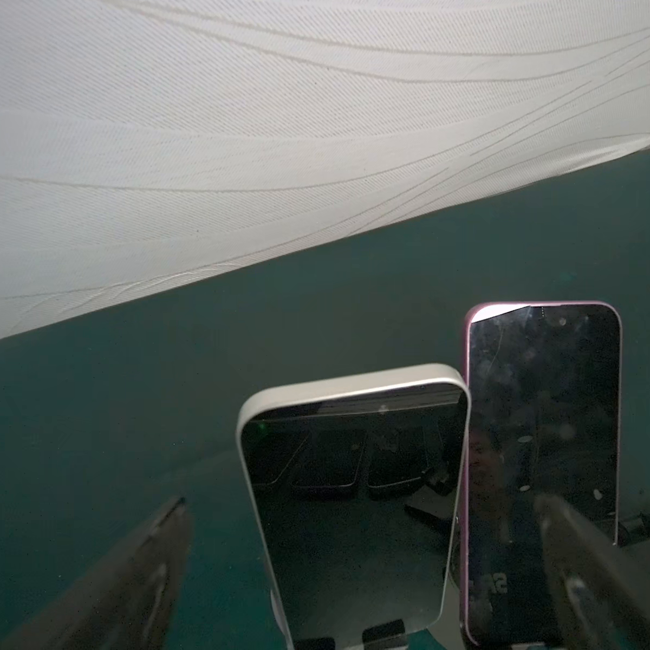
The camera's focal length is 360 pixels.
> Which half of the photo would a careless crop have to discard to lose the purple-edged phone at 543,404, left or right?
right
> If a line-scan sensor read this frame column by column starting from the left edge, which would it capture first, the purple-edged phone at 543,404 or the white-edged phone at 349,507?
the white-edged phone
